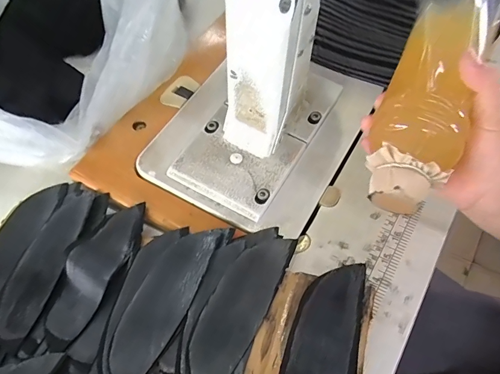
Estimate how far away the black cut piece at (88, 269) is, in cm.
31.8
